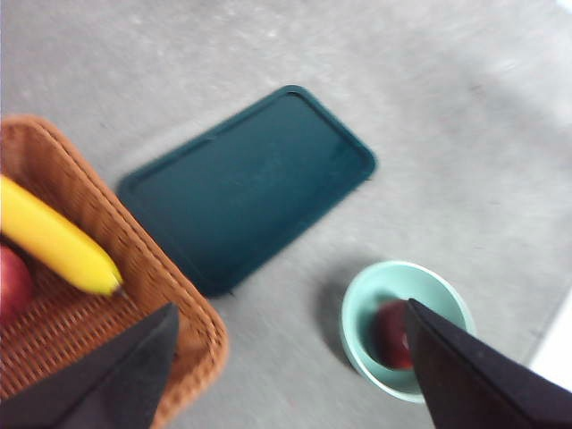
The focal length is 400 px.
[INFO] the bowl at (357, 304) side relative to gripper (left/right): right
[INFO] the bowl at (357, 304) depth from viewpoint: 40.4 centimetres
